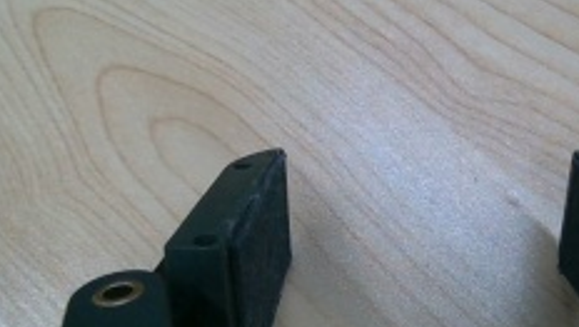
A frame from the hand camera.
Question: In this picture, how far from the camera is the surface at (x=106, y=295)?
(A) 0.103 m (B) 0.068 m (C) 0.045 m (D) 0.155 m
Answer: B

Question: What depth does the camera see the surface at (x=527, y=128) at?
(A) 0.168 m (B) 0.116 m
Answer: B

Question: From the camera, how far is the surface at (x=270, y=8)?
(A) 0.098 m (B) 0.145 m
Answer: B

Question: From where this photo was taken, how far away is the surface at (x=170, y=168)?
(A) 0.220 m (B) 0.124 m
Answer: B

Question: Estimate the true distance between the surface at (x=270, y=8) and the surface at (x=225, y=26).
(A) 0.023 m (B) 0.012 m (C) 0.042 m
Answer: B

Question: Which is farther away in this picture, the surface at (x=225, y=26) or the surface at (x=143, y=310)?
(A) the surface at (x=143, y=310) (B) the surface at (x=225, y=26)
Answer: B

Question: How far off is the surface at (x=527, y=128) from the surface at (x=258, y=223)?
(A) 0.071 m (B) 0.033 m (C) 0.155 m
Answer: A

